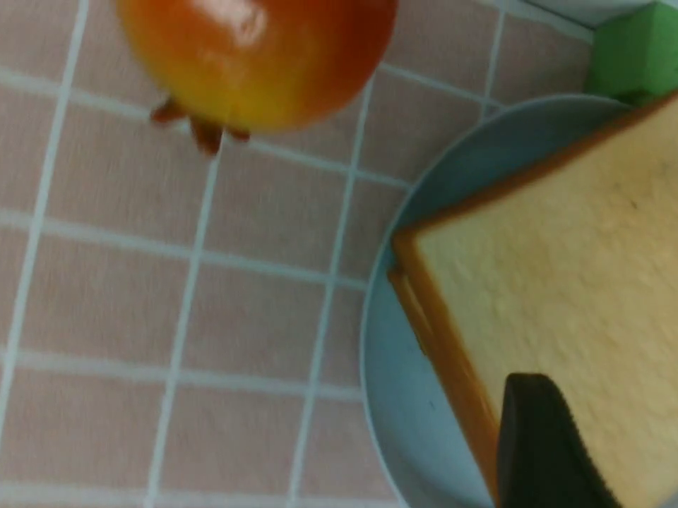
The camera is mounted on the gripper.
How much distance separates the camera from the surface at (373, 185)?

24.9 cm.

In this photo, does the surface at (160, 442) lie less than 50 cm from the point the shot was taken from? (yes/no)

Yes.

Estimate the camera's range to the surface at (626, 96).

25.2 cm.

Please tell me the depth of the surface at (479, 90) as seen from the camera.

26.5 cm.

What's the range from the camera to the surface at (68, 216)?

21.9 cm.

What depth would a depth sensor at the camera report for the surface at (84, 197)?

22.1 cm.

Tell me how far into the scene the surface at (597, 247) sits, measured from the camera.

21.7 cm.

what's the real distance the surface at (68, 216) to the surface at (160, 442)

8.4 cm.

